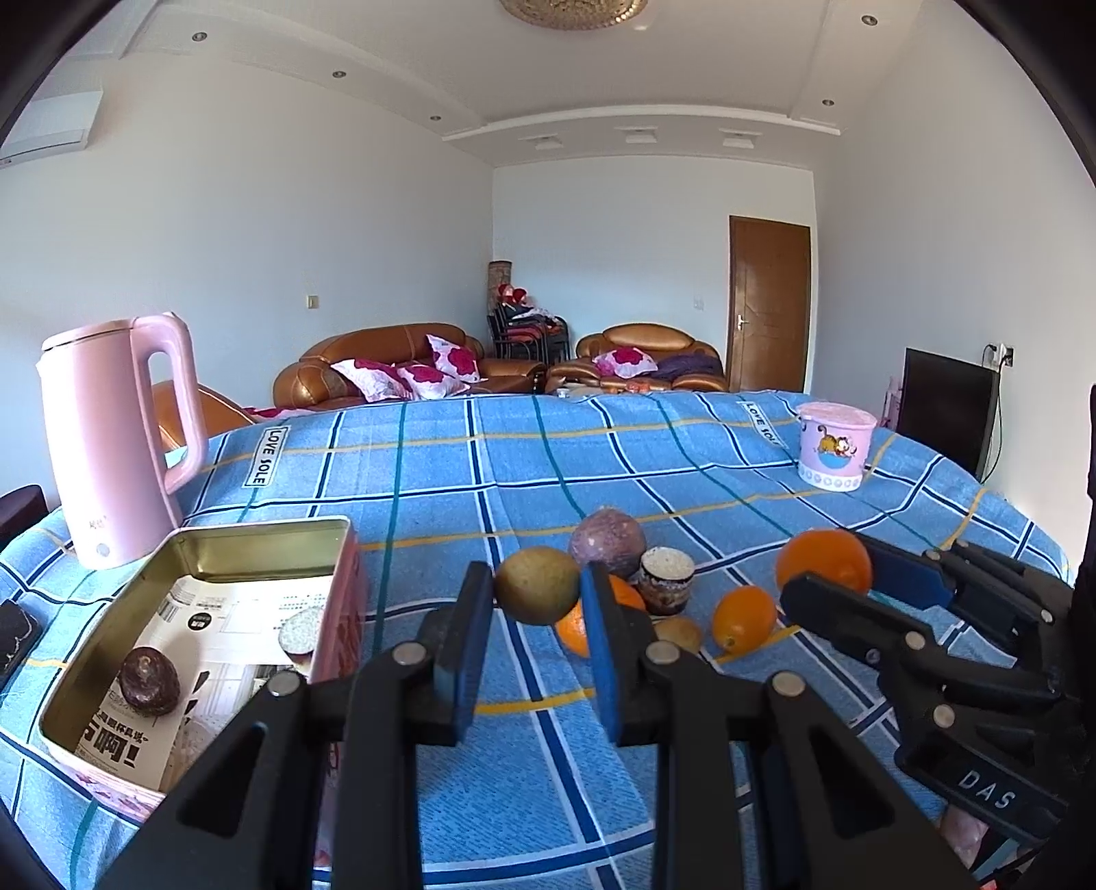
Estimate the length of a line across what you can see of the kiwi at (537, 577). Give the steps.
True span ≈ 2.4 cm
Edge pixels: (537, 546), (537, 624)
Span in pixels = 624 - 546 = 78 px
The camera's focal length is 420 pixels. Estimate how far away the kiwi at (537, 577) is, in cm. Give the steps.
Distance from the camera = focal length * true span / span in pixels = 420 * 2.4 / 78 = 12.9 cm
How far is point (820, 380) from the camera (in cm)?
347.3
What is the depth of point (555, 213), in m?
3.976
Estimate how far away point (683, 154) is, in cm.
325.8
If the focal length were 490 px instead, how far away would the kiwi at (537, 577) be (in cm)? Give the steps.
Distance from the camera = focal length * true span / span in pixels = 490 * 2.4 / 78 = 15.1 cm
